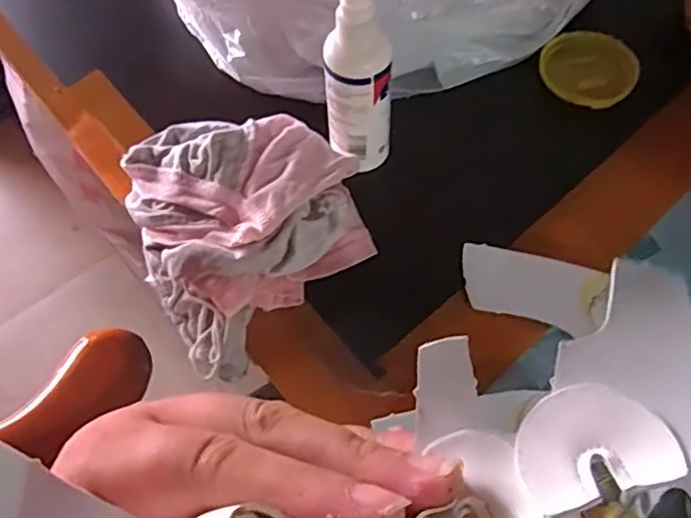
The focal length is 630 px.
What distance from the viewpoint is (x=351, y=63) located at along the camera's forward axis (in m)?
0.329

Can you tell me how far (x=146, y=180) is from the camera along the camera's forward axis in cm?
36.0

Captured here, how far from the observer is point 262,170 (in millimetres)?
337

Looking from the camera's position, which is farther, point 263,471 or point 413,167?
point 413,167

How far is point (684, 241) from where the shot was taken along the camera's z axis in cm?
36.6

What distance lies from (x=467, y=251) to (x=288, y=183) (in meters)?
0.107

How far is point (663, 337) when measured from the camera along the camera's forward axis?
0.159 m

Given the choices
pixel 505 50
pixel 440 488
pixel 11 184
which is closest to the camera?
pixel 440 488

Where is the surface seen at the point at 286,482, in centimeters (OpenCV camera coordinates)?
(-1.4, 5.3, 14.8)

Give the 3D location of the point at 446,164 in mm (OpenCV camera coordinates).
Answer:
(67, -63, 414)

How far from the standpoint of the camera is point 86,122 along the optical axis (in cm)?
43.1

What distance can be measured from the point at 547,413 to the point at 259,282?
0.218 m

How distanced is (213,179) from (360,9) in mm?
117

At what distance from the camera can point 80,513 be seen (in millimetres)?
156

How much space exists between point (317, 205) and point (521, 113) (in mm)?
172

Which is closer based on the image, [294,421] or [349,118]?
[294,421]

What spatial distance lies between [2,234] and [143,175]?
102.1 centimetres

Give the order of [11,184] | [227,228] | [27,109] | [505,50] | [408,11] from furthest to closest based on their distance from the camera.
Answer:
[11,184] > [27,109] > [505,50] > [408,11] > [227,228]

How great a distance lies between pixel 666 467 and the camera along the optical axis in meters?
0.140

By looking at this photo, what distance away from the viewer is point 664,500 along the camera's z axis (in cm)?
29.4

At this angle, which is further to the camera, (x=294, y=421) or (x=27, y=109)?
(x=27, y=109)

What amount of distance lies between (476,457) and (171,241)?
23.1cm

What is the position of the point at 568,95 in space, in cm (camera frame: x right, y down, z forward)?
(15.1, -11.0, 42.4)
